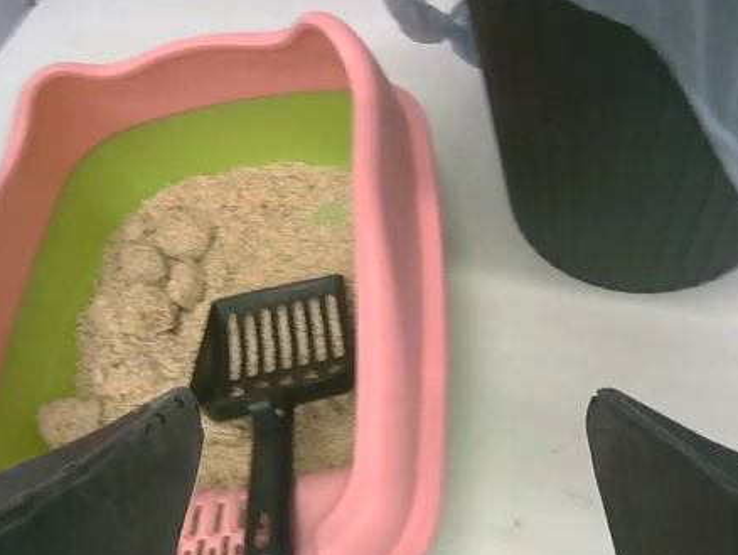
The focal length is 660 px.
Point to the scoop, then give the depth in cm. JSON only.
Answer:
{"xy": [273, 363], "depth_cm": 43.0}

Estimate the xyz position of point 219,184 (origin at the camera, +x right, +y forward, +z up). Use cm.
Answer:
(-11.6, 52.4, 7.1)

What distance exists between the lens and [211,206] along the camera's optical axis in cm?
51.3

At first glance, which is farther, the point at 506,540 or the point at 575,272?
the point at 575,272

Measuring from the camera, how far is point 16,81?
0.728 meters

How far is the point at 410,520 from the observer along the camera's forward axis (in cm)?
28.3

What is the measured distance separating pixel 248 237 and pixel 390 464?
0.869 feet

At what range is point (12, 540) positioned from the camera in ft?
0.252

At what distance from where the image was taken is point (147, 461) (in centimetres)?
11.6

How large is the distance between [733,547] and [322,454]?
1.076ft

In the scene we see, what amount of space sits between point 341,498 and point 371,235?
12.3 cm

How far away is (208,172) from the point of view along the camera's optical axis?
53.1cm

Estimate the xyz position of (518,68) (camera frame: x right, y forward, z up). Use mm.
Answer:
(70, 312, 98)

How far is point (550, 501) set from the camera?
0.357 meters

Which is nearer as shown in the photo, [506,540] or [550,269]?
[506,540]

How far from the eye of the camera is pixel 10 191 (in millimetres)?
412

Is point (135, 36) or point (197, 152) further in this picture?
point (135, 36)

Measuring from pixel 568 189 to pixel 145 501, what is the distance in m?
0.296

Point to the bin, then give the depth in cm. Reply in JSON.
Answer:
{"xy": [619, 169], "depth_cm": 32.1}
